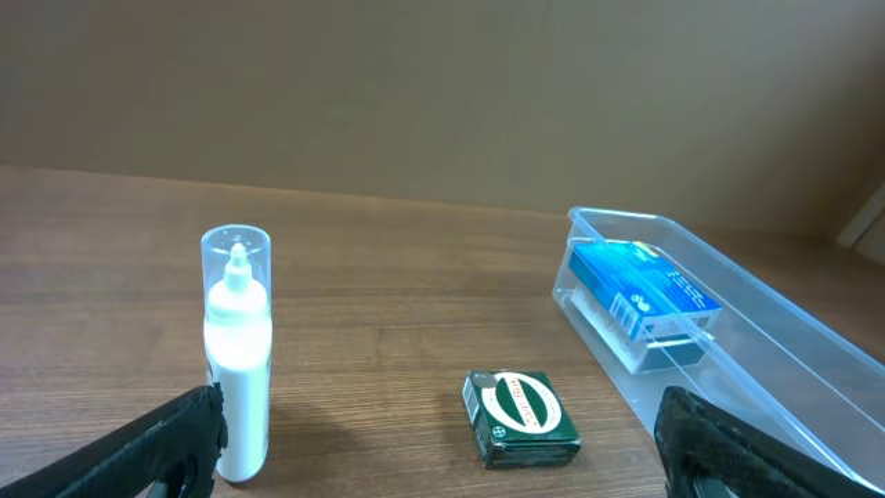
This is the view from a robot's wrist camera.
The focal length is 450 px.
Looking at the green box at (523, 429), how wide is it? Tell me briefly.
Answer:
About 2.6 inches.
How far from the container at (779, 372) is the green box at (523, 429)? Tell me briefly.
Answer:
Roughly 9.5 inches in a straight line.
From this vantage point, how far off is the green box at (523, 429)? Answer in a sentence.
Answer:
It's about 11.3 inches away.
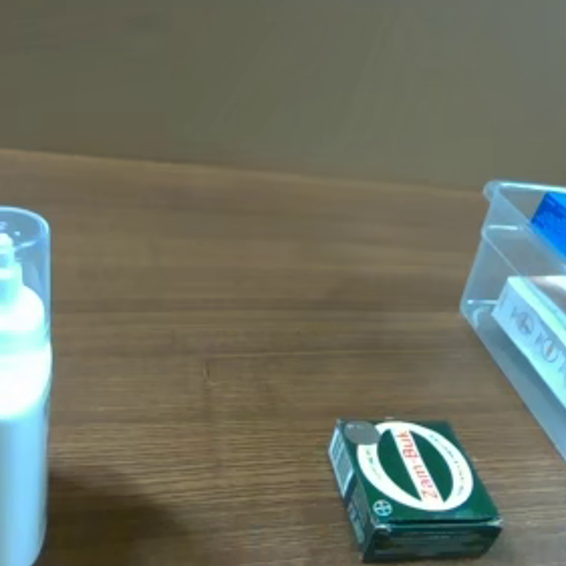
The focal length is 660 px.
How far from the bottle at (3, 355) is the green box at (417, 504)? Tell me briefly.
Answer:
Roughly 7.3 inches in a straight line.
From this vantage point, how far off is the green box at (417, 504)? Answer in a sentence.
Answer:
It's about 11.3 inches away.
